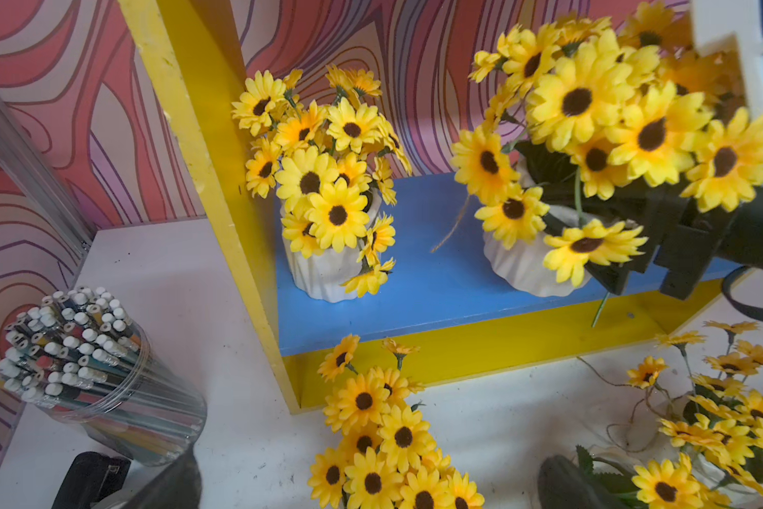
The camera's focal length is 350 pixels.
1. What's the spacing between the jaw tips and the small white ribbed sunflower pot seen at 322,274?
Approximately 207 mm.
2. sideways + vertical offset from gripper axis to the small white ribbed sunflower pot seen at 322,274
Left by 38 mm / down by 41 mm.
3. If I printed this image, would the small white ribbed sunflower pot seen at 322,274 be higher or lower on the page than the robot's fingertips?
Higher.
